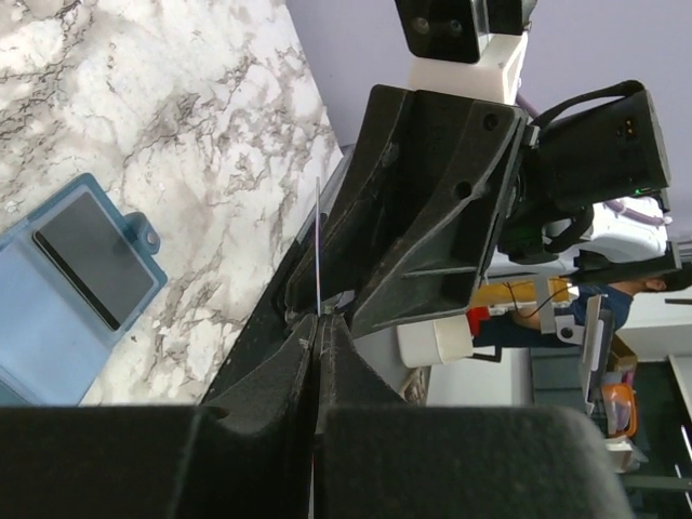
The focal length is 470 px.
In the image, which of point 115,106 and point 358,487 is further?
point 115,106

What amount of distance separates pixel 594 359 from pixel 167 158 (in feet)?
2.26

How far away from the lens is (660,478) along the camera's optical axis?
237.2 centimetres

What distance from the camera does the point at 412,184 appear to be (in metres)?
0.23

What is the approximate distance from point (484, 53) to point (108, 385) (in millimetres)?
318

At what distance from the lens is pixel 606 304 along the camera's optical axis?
744 mm

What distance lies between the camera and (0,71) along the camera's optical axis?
0.940 feet

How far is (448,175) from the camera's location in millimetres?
211

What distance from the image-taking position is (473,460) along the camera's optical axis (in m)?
0.03

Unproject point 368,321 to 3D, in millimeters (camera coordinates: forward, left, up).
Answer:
(202, -10, -27)

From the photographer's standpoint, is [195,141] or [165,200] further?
[195,141]

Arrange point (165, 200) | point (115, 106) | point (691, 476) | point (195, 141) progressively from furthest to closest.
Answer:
point (691, 476) → point (195, 141) → point (165, 200) → point (115, 106)

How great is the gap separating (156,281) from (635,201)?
44.5cm

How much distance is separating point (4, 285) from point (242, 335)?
245 mm

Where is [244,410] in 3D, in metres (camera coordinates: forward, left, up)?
(0.074, 0.016, -0.024)

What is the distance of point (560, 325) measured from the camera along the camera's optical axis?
3.113ft

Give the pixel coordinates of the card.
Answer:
(318,243)

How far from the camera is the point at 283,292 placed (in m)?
0.55
